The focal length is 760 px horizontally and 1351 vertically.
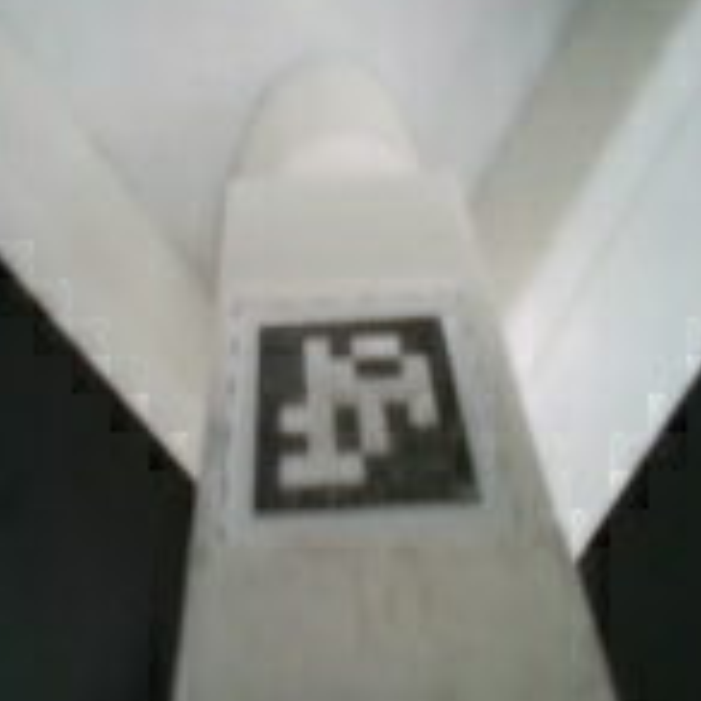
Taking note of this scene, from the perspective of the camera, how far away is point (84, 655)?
15.2cm

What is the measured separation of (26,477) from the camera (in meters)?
0.141

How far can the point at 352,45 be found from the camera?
5.14 inches

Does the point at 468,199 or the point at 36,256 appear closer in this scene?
the point at 36,256

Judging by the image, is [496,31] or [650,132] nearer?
[650,132]

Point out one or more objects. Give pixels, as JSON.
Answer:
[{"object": "leg", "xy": [352, 410]}]

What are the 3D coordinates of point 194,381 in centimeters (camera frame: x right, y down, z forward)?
(-2.4, 0.3, 11.6)

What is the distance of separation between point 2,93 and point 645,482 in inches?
5.02

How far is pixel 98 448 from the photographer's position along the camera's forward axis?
14.1cm

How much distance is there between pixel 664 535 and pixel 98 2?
126 millimetres

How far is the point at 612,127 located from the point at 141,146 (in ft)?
0.248

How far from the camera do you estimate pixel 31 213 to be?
0.104 metres

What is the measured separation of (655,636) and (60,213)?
0.133 meters

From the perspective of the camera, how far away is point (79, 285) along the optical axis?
10.7cm

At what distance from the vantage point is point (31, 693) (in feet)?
0.500

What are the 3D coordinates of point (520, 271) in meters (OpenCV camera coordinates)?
(0.026, -0.007, 0.118)

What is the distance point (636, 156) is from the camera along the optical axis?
0.112 m
